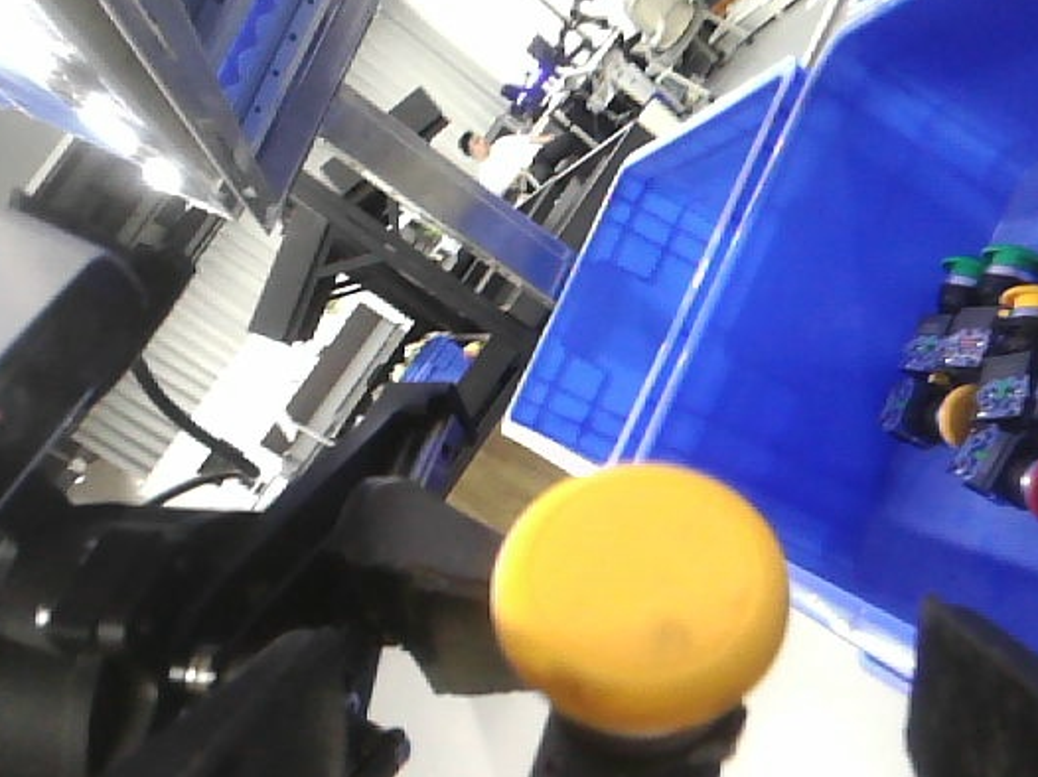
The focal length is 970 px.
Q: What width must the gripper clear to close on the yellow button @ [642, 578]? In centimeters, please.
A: about 3.7 cm
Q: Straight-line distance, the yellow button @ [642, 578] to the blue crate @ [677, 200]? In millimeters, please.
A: about 942 mm
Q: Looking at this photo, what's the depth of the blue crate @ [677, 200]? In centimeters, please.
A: about 102.6 cm
